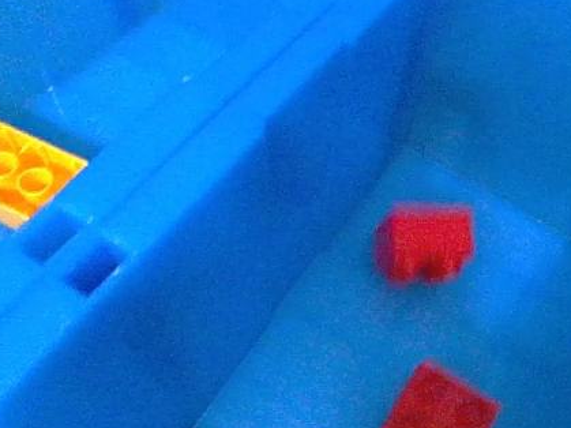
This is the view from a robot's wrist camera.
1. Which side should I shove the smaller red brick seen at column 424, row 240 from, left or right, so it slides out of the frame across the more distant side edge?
Right
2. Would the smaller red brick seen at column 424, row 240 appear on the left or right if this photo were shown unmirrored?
Right
